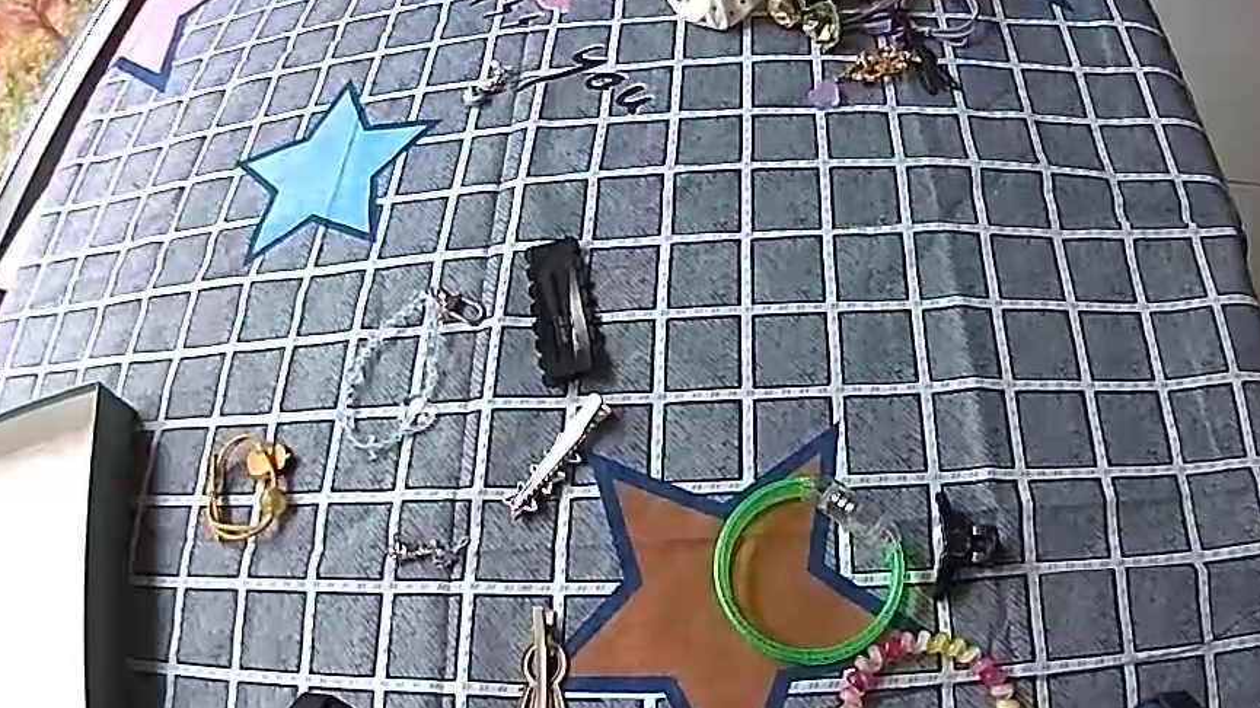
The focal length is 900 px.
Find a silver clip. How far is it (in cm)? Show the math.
Position in the image: (589, 410)
Edges: (513, 513), (602, 396)
Apparent span = √((602 − 513)² + (513 − 396)²) = 147 px
Real span ≈ 6.4 cm
Distance = focal length × real span ÷ apparent span = 900 × 6.4 ÷ 147 = 39.2 cm
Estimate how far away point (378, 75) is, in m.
0.496
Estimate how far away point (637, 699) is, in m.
0.345
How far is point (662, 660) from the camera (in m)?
0.351
